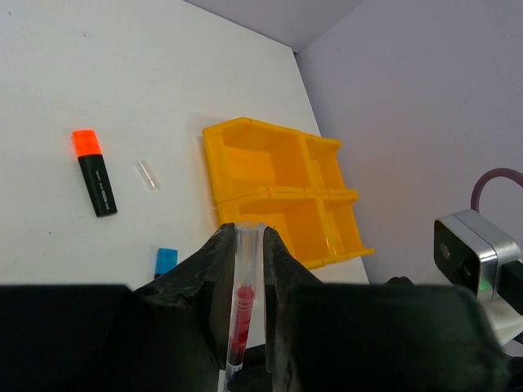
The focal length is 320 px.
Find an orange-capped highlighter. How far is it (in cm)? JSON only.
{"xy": [91, 162], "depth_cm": 36.8}
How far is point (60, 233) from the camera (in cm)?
33.7
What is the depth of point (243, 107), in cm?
62.1
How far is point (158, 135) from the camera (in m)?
0.463
